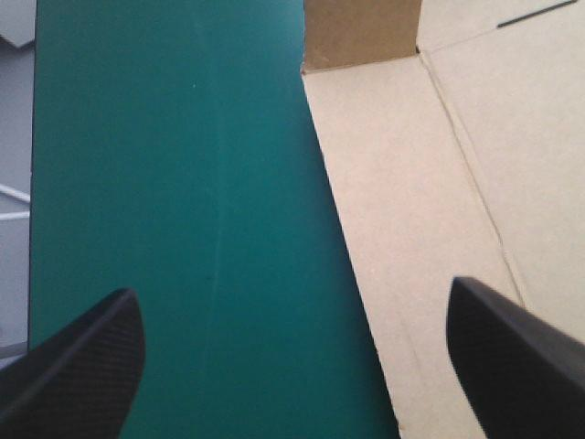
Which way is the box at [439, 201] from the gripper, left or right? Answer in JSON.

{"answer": "right"}

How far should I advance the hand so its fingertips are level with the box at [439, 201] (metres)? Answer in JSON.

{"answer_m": 0.200}

